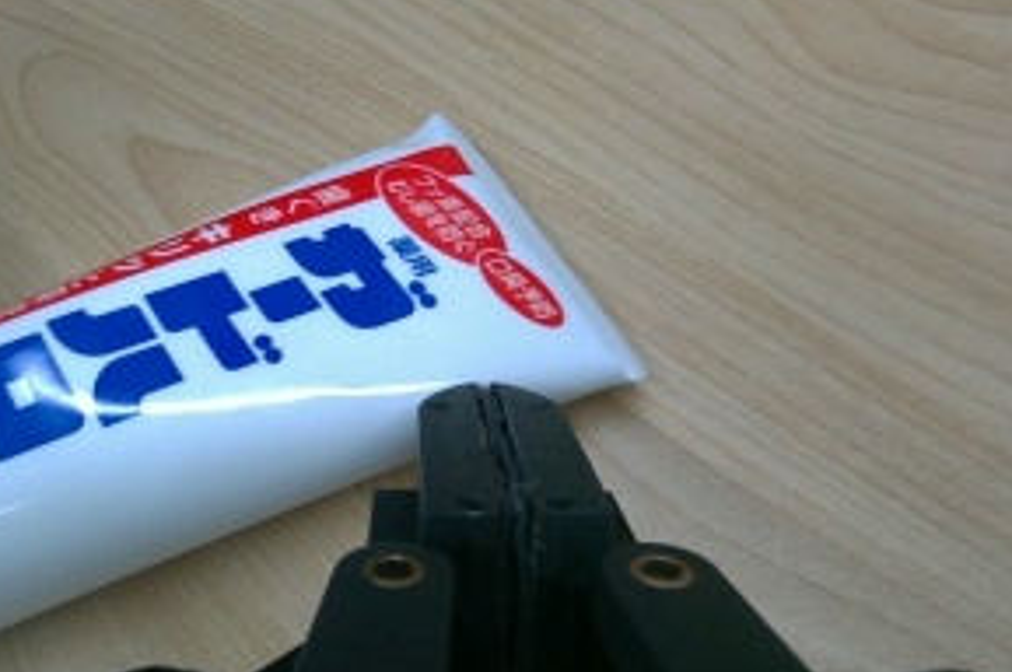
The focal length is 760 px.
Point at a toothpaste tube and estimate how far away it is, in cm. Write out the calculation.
Position in the image: (194, 390)
Edges: (55, 292), (161, 559)
Size in the image = sqrt((161 - 55)^2 + (559 - 292)^2) = 287 px
True size ≈ 4.0 cm
Depth = focal length * true size / size in the image = 760 * 4.0 / 287 = 10.6 cm
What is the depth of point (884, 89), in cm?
13.6
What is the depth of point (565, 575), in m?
0.07
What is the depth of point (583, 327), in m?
0.11
